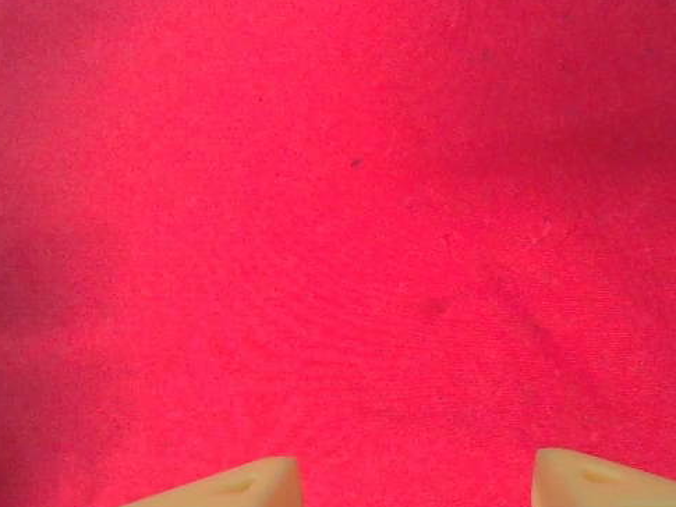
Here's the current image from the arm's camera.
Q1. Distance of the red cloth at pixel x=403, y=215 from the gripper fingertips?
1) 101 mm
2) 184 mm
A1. 1

